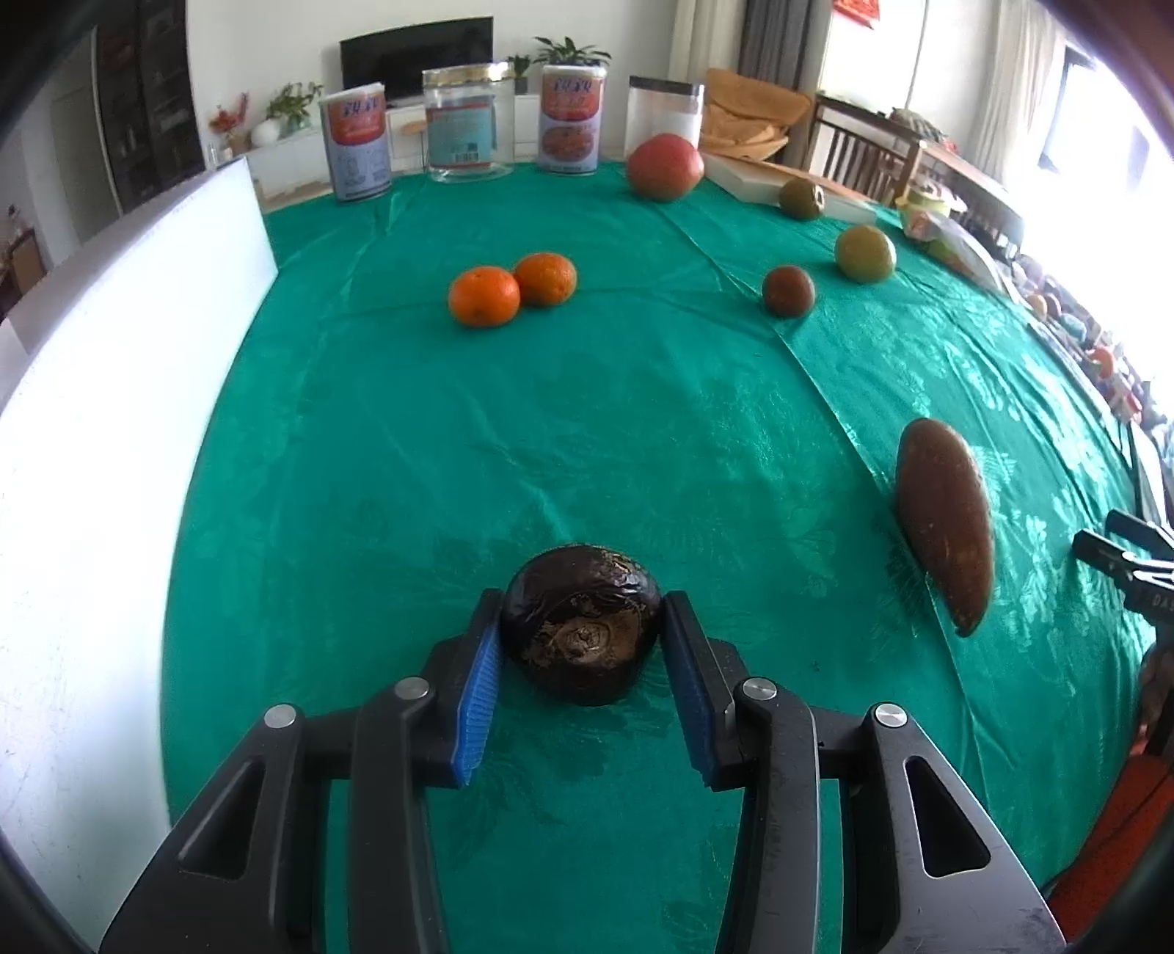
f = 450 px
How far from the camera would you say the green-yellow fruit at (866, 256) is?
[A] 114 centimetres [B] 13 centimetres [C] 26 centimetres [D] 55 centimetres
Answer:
[C] 26 centimetres
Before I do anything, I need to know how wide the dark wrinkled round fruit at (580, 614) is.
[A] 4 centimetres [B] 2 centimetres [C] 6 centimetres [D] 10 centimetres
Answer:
[A] 4 centimetres
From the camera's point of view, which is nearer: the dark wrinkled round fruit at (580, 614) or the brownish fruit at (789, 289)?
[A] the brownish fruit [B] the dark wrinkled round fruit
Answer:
[B] the dark wrinkled round fruit
